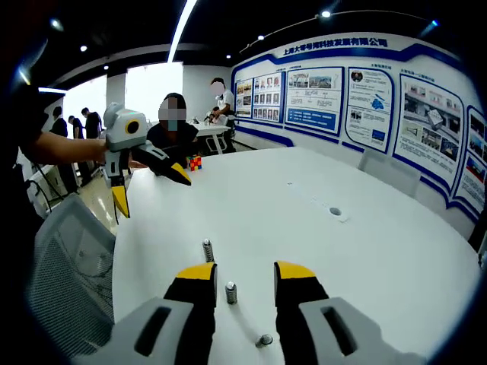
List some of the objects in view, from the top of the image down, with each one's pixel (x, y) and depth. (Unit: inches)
1. wall poster board: [243, 88], 144.7 in
2. wall poster board: [267, 93], 116.8 in
3. wall poster board: [314, 96], 80.6 in
4. gray mesh chair: [221, 139], 99.1 in
5. colorful puzzle cube: [194, 162], 26.6 in
6. small metal cylinder: [207, 246], 10.0 in
7. small metal cylinder: [230, 288], 7.0 in

